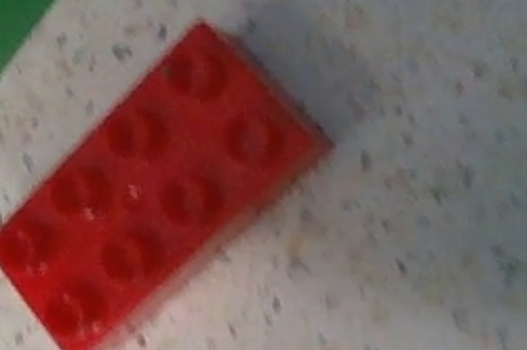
Q: Does the red brick located at (159,190) come before or after the image centre in a left-to-right scan?
A: before
Q: If the camera wanted to lean toward the red brick located at (159,190), which way would it lean, right or left?
A: left
